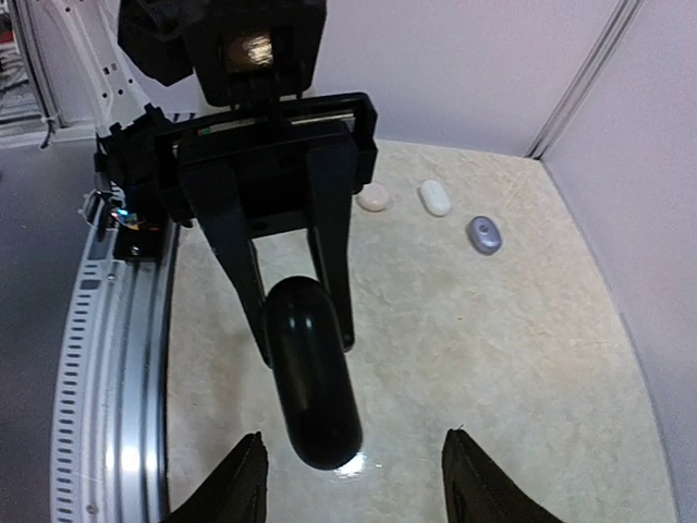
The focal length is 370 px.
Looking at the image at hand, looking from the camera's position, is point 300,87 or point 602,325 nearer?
point 300,87

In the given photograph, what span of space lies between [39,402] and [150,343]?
160mm

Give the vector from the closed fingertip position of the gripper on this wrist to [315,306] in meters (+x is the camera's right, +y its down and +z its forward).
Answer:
(-0.012, -0.038, 0.020)

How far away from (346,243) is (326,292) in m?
0.023

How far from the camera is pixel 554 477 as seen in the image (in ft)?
1.196

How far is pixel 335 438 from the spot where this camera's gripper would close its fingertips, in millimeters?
10

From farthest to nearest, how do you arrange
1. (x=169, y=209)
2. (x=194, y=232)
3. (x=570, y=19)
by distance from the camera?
(x=570, y=19), (x=194, y=232), (x=169, y=209)

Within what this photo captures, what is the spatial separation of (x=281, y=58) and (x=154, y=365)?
0.372 metres

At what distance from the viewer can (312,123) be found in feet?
0.476

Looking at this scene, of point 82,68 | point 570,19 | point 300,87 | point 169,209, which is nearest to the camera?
point 300,87

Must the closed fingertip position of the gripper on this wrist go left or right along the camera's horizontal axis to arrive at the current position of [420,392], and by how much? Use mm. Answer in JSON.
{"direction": "right", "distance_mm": 80}

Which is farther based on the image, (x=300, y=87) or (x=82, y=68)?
(x=82, y=68)

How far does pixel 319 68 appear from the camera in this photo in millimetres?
561

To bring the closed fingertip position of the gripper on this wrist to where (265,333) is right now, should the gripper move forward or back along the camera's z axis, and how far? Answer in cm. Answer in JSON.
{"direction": "forward", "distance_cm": 2.6}

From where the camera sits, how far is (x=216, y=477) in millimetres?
69

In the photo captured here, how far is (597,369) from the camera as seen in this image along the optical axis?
1.529ft

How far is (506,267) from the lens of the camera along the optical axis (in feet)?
1.771

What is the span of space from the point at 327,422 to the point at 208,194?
0.291ft

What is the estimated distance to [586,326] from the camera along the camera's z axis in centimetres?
50.8

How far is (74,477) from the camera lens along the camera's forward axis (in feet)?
0.867

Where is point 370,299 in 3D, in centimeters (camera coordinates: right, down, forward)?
(2.6, 4.9, 46.2)

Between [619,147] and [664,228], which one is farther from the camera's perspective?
[619,147]

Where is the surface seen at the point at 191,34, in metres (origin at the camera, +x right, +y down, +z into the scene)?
(-0.038, -0.055, 0.073)

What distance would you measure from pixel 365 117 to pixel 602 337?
1.862ft

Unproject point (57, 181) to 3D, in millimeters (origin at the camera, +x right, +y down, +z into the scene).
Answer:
(-469, -126, 458)

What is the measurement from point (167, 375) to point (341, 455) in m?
0.331

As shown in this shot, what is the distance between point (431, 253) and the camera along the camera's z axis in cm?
52.3
